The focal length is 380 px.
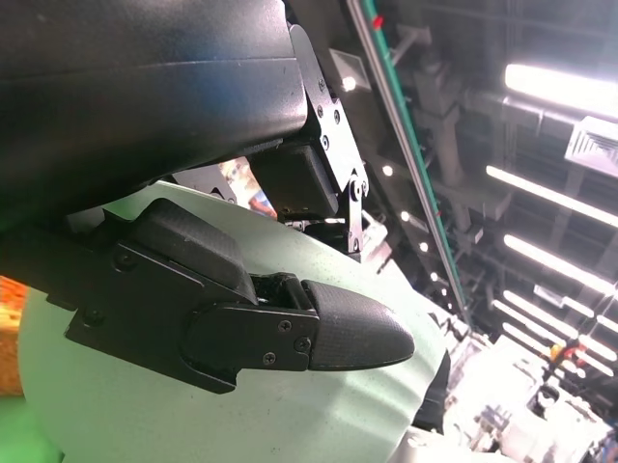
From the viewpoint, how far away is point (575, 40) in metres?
2.715

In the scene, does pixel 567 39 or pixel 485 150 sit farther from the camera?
pixel 485 150

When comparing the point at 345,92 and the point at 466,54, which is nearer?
the point at 466,54

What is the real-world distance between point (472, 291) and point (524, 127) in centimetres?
349.9

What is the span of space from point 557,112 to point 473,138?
3.037 feet

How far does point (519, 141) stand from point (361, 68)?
5.923ft

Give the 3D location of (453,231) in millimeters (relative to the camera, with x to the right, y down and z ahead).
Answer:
(2042, -1, 5647)

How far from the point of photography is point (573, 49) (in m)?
2.764

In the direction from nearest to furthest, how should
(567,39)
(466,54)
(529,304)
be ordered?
(567,39), (466,54), (529,304)

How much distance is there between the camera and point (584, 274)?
14.792 ft

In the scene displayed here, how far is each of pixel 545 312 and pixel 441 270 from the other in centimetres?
159.5

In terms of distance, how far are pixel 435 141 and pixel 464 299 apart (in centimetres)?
311.5

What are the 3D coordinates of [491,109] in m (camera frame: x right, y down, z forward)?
(1.693, -1.183, 3.625)

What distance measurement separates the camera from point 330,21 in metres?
3.883

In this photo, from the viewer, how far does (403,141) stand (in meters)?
4.528

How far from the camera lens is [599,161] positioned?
325.1 centimetres

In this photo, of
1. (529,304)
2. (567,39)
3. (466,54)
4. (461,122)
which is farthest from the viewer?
(529,304)

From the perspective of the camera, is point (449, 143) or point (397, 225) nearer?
point (449, 143)

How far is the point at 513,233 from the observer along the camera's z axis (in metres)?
4.883

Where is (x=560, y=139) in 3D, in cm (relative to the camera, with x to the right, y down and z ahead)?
(221.2, -84.1, 339.3)

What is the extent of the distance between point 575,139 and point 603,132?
21.1cm

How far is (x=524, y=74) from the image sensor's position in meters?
3.143

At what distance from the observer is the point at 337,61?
4262mm
